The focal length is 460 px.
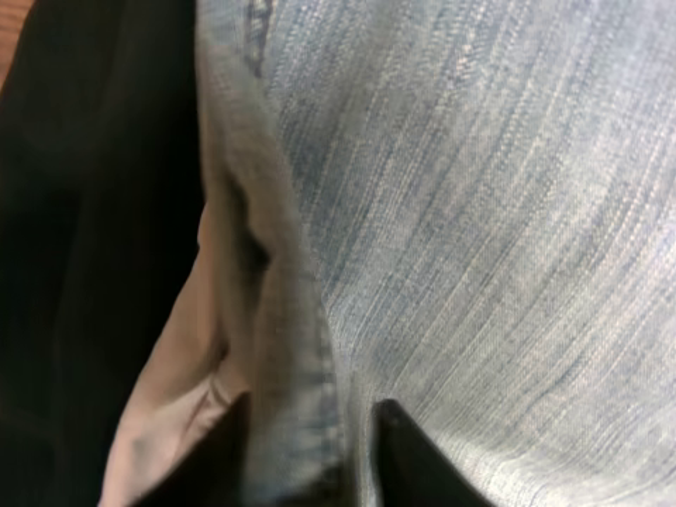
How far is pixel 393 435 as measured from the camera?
0.07m

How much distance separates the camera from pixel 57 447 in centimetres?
13.6

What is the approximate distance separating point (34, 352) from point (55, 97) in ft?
0.26

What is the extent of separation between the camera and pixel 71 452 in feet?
0.44

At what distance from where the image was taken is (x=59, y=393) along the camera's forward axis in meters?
0.13

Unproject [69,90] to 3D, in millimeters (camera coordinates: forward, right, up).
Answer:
(137, -83, 50)

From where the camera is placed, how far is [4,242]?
0.14 meters

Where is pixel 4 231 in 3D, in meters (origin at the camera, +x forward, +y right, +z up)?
(0.139, -0.104, 0.007)

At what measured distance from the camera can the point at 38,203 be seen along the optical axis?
0.14 meters

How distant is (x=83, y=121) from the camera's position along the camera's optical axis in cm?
13.4

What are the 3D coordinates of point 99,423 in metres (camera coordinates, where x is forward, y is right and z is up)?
(0.129, -0.069, -0.049)

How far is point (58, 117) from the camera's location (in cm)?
13.8

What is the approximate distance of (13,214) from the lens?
0.14 metres
